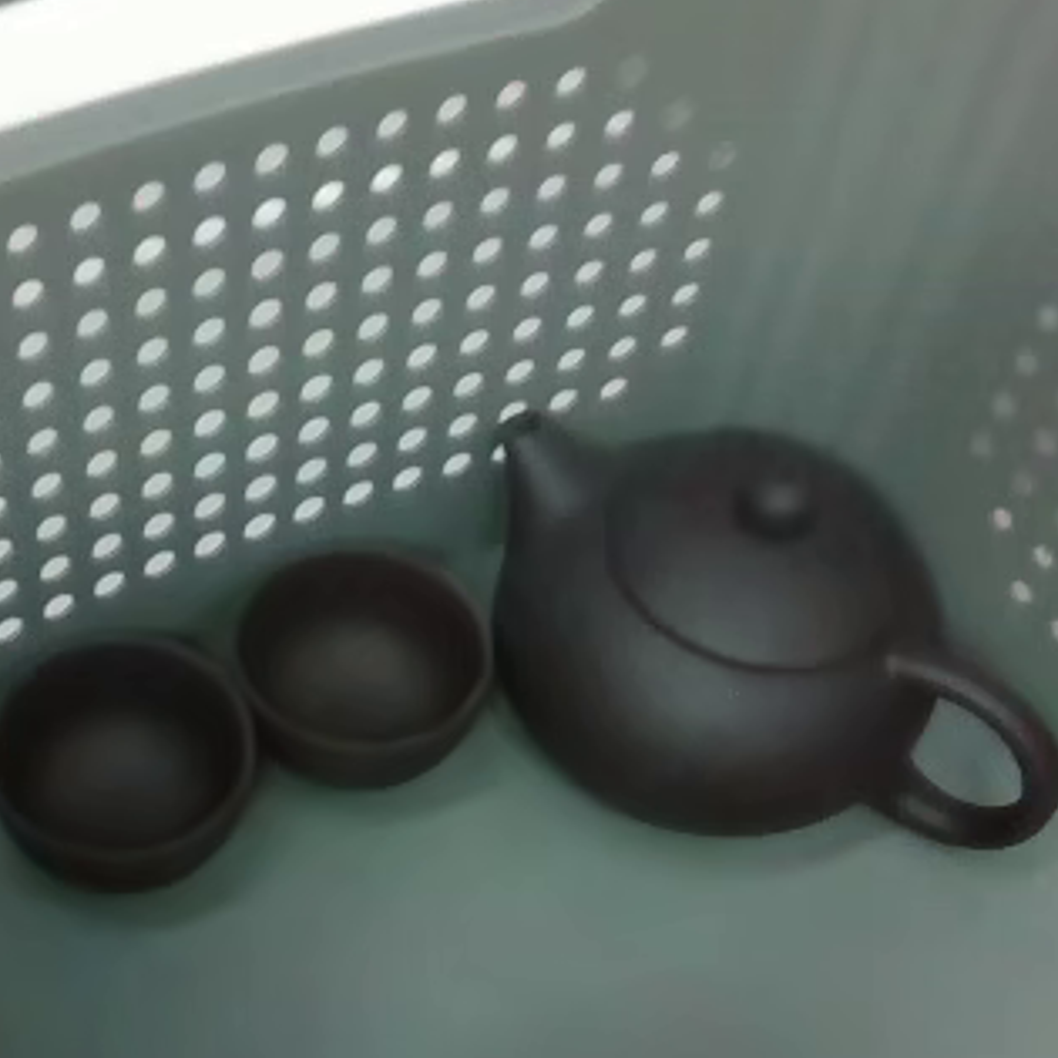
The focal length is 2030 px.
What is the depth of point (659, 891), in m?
0.38
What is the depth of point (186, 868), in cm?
36.7
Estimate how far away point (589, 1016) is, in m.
0.36
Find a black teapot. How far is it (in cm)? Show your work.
Pixel: (723, 649)
Endpoints: (769, 832), (792, 440)
Apparent span = sqrt((792 - 769)^2 + (832 - 440)^2) = 393 px
Actual span: about 7.0 cm
Distance = focal length * actual span / apparent span = 2030 * 7.0 / 393 = 36.2 cm
